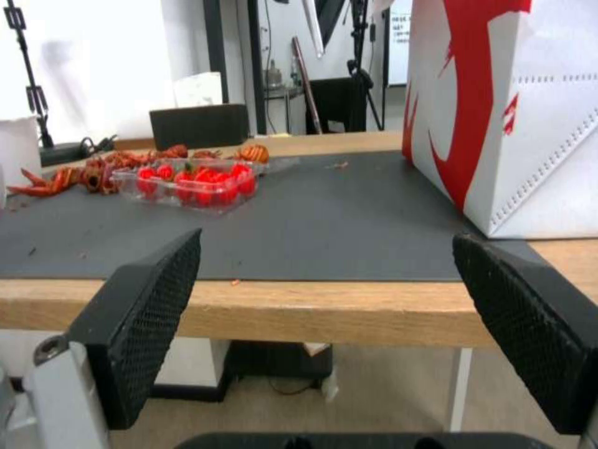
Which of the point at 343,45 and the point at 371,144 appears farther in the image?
the point at 343,45

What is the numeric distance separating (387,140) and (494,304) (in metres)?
0.62

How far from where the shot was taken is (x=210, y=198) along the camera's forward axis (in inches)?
14.52

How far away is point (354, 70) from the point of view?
1928mm

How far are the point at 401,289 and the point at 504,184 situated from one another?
0.361 ft

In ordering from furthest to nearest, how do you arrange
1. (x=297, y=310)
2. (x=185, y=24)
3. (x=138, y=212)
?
(x=185, y=24), (x=138, y=212), (x=297, y=310)

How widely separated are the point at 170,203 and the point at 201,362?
878mm

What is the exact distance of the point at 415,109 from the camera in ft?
1.27

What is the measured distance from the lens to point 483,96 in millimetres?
245

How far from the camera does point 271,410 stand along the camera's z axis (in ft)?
3.68

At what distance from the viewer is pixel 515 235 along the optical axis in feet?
0.80

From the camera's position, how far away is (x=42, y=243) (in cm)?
32.7

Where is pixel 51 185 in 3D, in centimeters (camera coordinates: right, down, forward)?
(-40.3, -5.1, 48.5)

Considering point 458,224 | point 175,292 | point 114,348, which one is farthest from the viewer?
point 458,224

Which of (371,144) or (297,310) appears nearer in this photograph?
(297,310)

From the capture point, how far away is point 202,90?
780 millimetres

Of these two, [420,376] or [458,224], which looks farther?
[420,376]

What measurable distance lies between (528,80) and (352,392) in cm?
109.4

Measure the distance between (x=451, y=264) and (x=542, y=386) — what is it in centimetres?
15.3

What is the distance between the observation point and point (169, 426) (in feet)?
3.59

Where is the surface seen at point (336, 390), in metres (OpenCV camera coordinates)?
(0.136, 0.469, 1.157)

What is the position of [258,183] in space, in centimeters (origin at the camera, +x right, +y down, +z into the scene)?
(-6.3, -4.9, 45.3)

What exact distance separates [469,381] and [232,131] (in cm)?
108.6
